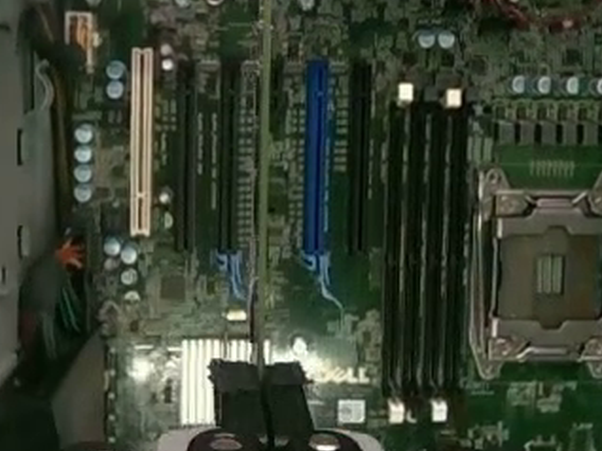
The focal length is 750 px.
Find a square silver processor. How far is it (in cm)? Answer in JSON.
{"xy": [551, 296], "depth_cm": 36.0}
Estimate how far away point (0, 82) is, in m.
0.265
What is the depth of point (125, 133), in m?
0.352
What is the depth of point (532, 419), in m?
0.366
